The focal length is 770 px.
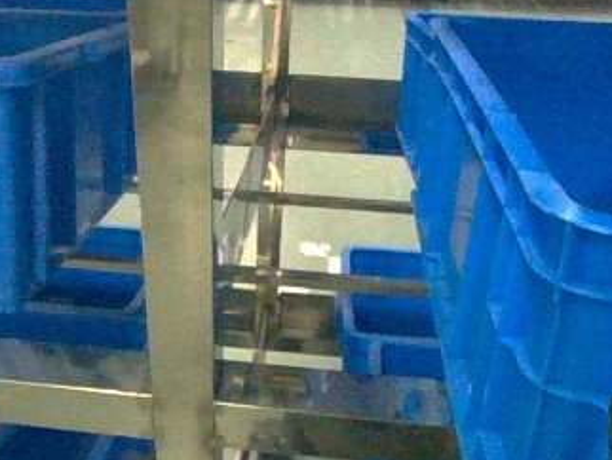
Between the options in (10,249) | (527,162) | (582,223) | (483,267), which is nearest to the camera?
(582,223)

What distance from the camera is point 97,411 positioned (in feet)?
1.519

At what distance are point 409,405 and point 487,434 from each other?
102 mm

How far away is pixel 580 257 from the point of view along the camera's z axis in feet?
0.937

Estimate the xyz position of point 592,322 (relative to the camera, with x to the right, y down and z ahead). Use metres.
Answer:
(0.108, 0.035, 0.299)

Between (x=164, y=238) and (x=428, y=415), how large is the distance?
18.5 cm

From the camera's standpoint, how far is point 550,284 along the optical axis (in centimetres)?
29.9

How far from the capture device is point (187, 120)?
359 millimetres

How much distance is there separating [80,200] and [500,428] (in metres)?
0.369

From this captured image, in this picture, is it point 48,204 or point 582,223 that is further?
point 48,204

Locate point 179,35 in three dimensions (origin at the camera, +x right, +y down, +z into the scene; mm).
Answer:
(-56, -87, 339)

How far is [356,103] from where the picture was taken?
1.124 metres

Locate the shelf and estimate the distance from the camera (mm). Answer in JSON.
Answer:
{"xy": [175, 116], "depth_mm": 359}

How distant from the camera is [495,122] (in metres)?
0.386

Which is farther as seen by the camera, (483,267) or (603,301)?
(483,267)

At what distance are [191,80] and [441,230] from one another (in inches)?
9.14

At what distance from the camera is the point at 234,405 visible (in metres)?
0.452

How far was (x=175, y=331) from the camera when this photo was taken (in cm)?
42.4
